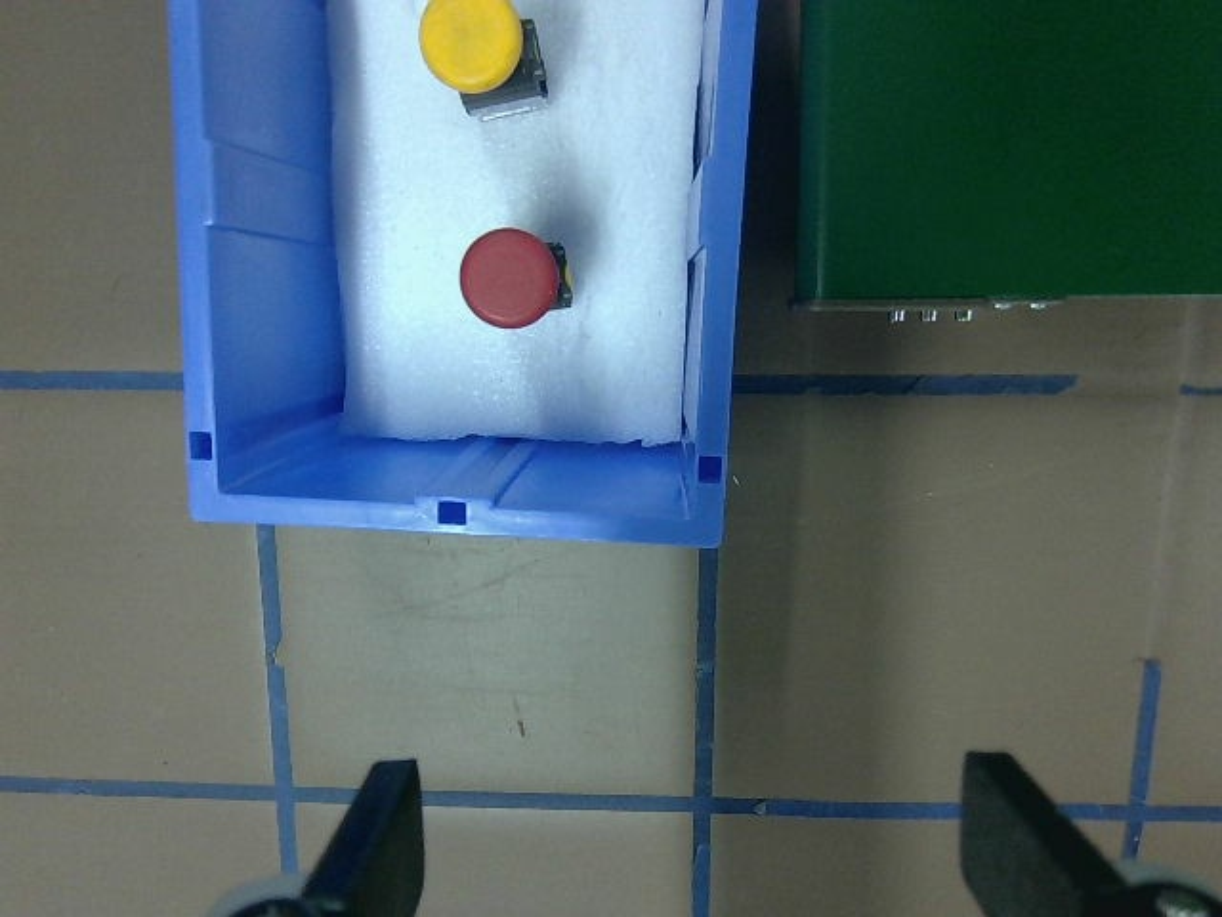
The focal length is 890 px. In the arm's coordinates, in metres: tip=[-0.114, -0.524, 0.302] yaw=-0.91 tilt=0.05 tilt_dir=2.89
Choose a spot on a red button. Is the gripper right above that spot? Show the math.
Red button: pixel (510, 276)
Where the gripper would land: (670, 554)
Offset right in the picture ≈ -0.059 m
Offset up in the picture ≈ 0.103 m
Picture right, in the arm's axes = (cos(yaw), sin(yaw)) = (cos(-0.91), sin(-0.91)) = (0.614, -0.790)
Picture up, in the arm's axes = (-sin(yaw), cos(yaw)) = (0.790, 0.614)
Move = offset right * picture right + offset up * picture up = -0.059 * (0.614, -0.790) + 0.103 * (0.790, 0.614) = (0.045, 0.110) m
Target = tip + move = (-0.114, -0.524) + (0.045, 0.110) = (-0.069, -0.414) m
Distance to move = sqrt(0.045^2 + 0.110^2) = 0.119 m
Lined up (within 0.02 m)? 0.119 >= 0.02, so no
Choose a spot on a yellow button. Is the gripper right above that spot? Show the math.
Yellow button: pixel (468, 37)
Where the gripper would land: (670, 554)
Offset right in the picture ≈ -0.071 m
Offset up in the picture ≈ 0.188 m
Picture right, in the arm's axes = (cos(yaw), sin(yaw)) = (cos(-0.91), sin(-0.91)) = (0.614, -0.790)
Picture up, in the arm's axes = (-sin(yaw), cos(yaw)) = (0.790, 0.614)
Move = offset right * picture right + offset up * picture up = -0.071 * (0.614, -0.790) + 0.188 * (0.790, 0.614) = (0.105, 0.172) m
Target = tip + move = (-0.114, -0.524) + (0.105, 0.172) = (-0.009, -0.352) m
Distance to move = sqrt(0.105^2 + 0.172^2) = 0.202 m
Lined up (within 0.02 m)? 0.202 >= 0.02, so no
